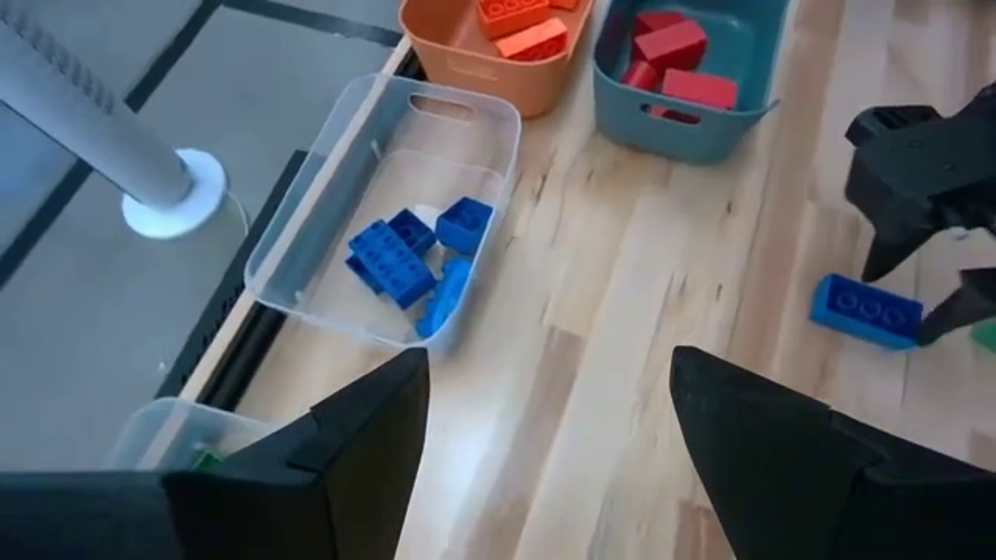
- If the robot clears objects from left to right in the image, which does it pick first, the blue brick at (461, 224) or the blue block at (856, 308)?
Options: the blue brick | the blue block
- the blue brick
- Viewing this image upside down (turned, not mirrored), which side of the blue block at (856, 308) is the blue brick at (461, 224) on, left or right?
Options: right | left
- right
